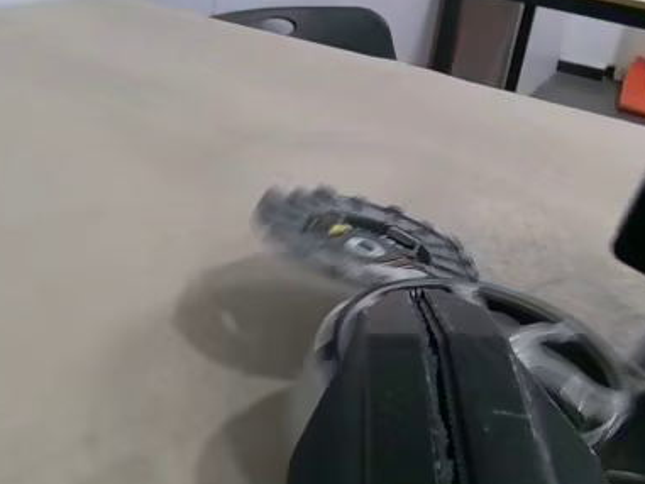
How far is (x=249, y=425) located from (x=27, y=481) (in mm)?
66

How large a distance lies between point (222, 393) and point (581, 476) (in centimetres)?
17.8

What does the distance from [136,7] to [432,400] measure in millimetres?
862

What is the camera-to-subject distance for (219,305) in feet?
0.89

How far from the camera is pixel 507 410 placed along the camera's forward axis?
66 millimetres

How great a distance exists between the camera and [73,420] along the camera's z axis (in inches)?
8.25

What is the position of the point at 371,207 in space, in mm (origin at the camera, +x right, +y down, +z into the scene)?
(18, -12, 230)

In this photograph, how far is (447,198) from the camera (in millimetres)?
401

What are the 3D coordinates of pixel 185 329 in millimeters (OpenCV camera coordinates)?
(-52, 34, 257)

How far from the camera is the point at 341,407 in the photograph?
2.71 inches

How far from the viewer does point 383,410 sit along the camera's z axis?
0.216 ft

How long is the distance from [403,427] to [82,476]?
156 millimetres

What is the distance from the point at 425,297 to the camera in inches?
3.60

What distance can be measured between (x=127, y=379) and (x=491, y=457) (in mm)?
189

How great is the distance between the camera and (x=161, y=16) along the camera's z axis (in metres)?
0.81

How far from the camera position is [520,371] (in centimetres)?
7.3

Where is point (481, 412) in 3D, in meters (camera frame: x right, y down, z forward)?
(0.016, 0.017, 0.065)
